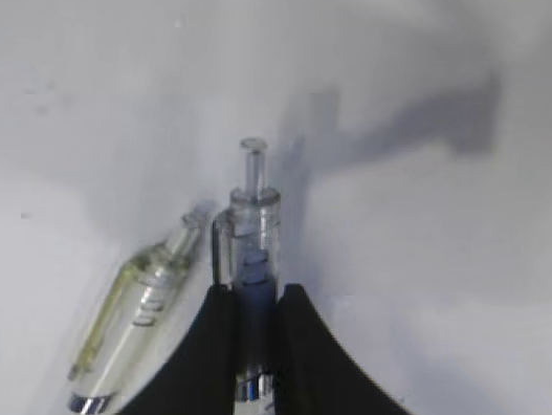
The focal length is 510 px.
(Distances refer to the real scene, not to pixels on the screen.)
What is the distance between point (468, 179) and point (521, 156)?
13 mm

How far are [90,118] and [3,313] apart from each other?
6.3 cm

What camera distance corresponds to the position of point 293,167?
0.13 m

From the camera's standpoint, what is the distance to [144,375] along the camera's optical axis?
151 mm

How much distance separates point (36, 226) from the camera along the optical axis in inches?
5.26

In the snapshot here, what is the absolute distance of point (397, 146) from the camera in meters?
0.13

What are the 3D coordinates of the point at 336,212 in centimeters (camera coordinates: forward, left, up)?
(13.5, -1.6, -0.1)

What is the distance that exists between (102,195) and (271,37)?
0.06 metres

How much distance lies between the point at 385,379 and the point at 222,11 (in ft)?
0.37

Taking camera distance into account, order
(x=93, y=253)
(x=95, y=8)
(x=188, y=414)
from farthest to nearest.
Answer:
(x=93, y=253) > (x=95, y=8) > (x=188, y=414)

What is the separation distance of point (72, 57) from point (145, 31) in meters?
0.02

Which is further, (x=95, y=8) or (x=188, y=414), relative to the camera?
(x=95, y=8)

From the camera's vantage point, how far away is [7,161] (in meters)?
0.13

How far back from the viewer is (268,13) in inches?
4.57

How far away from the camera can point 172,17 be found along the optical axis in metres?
0.12

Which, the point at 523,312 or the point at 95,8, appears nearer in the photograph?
the point at 95,8

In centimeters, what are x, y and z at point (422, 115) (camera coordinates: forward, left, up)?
(12.6, -3.6, 2.2)

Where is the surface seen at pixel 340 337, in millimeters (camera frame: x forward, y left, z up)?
(149, -18, -37)

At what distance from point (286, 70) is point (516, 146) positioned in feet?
0.20

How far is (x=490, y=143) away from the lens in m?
0.13

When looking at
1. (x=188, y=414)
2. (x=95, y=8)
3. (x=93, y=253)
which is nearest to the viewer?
(x=188, y=414)

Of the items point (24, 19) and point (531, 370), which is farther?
point (531, 370)

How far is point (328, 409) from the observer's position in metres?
0.07
